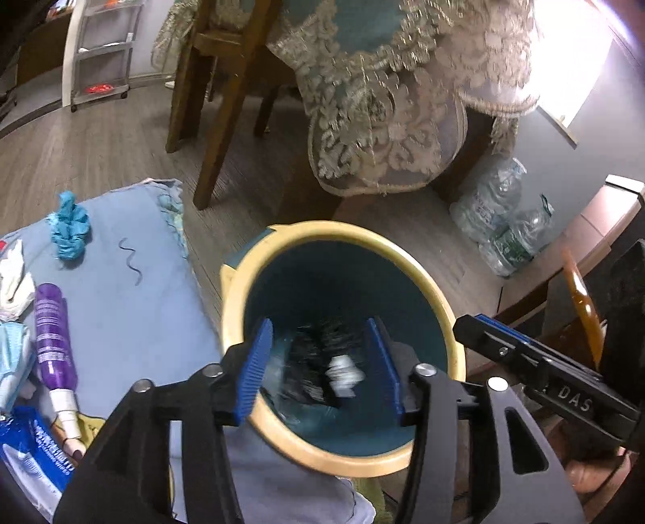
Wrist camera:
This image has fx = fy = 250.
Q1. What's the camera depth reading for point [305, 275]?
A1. approximately 30.9 centimetres

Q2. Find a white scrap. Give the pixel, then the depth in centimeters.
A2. [343, 375], 29.2 centimetres

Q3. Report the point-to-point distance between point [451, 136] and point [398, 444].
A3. approximately 31.3 centimetres

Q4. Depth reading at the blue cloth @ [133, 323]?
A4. approximately 15.7 centimetres

